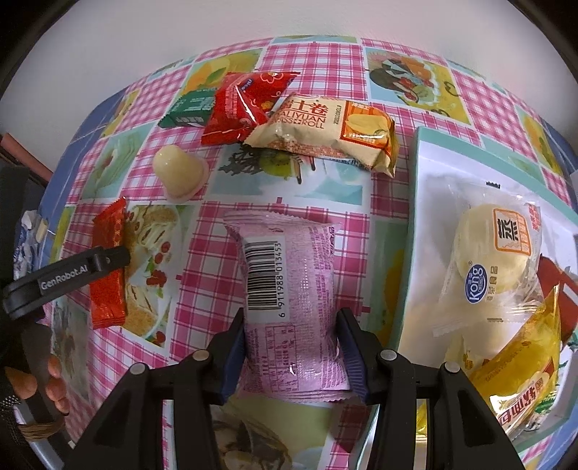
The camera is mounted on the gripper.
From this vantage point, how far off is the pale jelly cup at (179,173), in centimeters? Roughly 14.5 centimeters.
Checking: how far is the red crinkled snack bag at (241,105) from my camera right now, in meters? 0.133 meters or so.
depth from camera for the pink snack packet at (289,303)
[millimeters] Looks like 95 millimeters.
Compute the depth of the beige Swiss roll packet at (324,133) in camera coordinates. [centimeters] The depth is 11.9 centimeters.
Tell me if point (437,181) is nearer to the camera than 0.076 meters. no
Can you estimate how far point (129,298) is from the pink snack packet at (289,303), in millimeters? Around 149 millimeters.
